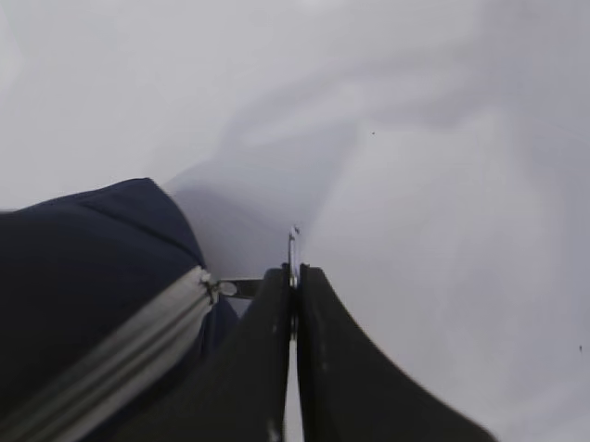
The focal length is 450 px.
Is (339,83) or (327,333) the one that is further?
(339,83)

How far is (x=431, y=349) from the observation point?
23.1 centimetres

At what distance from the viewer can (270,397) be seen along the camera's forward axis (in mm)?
67

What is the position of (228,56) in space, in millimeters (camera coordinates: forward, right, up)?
(277, -41, 102)

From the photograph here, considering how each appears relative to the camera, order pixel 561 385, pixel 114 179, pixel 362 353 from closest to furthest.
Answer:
1. pixel 362 353
2. pixel 561 385
3. pixel 114 179

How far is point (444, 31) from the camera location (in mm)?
242

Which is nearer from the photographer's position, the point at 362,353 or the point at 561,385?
the point at 362,353

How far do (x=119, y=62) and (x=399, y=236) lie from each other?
0.21m

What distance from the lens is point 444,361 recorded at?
0.750ft

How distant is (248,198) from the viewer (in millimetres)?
268

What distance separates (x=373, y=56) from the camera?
9.92 inches

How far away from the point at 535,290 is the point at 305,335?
0.17 meters

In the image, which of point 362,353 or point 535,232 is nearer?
point 362,353

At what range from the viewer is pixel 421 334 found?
233 mm

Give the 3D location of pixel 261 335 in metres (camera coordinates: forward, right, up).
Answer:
(0.085, -0.006, -0.021)

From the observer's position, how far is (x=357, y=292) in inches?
9.60

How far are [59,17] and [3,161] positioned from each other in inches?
4.13

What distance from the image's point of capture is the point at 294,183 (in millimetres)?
262

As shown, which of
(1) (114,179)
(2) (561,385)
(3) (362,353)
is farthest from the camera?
(1) (114,179)

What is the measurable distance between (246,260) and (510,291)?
0.14 m

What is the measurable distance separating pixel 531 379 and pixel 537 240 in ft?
0.22

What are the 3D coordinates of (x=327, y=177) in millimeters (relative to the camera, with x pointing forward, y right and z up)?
(257, 19, 25)

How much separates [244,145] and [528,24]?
165 millimetres
